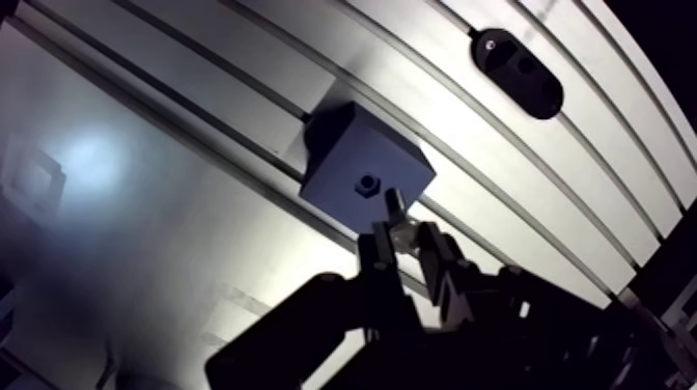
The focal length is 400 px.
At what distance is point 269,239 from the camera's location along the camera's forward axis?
0.379 m

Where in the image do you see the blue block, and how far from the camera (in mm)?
[347, 150], 282 mm

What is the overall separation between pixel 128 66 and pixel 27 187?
0.202m

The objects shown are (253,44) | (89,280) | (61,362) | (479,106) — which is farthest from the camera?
(61,362)

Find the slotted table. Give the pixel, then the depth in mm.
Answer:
[581, 187], 358 mm

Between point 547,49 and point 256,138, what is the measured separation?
28.1 cm

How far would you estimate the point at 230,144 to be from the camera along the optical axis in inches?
14.06

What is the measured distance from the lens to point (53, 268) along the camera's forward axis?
410mm

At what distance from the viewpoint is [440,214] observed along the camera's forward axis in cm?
38.2

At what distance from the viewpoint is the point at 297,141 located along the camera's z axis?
353mm

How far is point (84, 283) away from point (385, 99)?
1.344 feet

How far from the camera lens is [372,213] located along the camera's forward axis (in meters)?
0.300

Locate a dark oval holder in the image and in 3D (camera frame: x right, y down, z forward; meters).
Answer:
(517, 74), at (0.150, -0.102, 0.291)

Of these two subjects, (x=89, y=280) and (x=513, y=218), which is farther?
(x=89, y=280)

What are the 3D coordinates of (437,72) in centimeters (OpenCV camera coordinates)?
(9.1, -11.2, 33.1)

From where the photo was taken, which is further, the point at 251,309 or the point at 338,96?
the point at 251,309

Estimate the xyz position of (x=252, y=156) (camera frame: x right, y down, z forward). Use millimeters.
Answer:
(-74, -40, 361)

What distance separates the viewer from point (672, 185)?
0.352 meters

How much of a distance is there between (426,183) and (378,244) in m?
0.146

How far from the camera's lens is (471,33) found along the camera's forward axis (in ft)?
1.041
